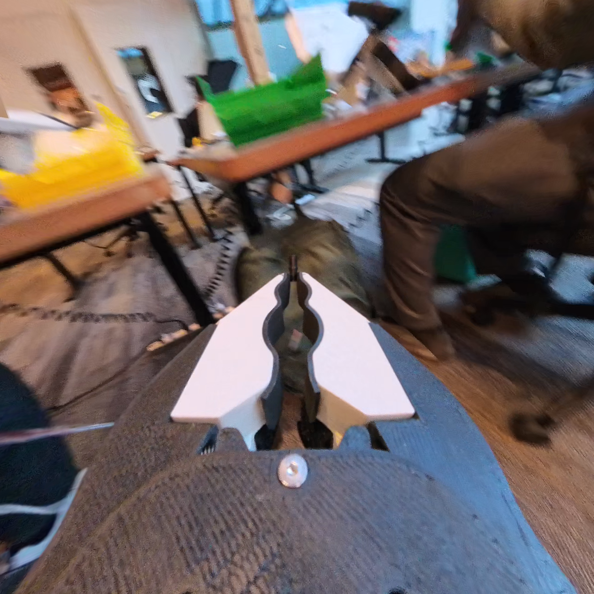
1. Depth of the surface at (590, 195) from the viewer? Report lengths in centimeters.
approx. 35.8 centimeters
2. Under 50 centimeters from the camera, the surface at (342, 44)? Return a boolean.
false
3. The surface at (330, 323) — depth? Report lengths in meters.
approx. 0.095 meters
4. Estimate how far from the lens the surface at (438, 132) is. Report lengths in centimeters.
approx. 325.5 centimeters
